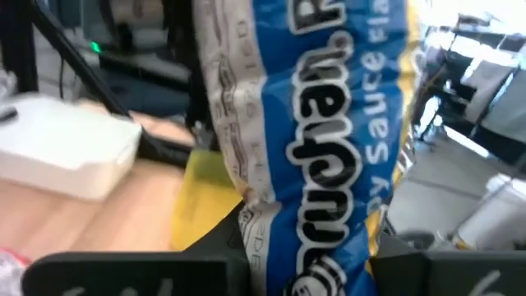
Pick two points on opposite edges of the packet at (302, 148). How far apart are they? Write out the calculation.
Physical span ~ 4.2 cm
Opposite edges: (221, 148), (400, 148)
Span in the image = 400 - 221 = 179 px
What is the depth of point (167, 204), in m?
0.442
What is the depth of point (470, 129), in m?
4.330
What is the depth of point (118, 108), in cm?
48.3
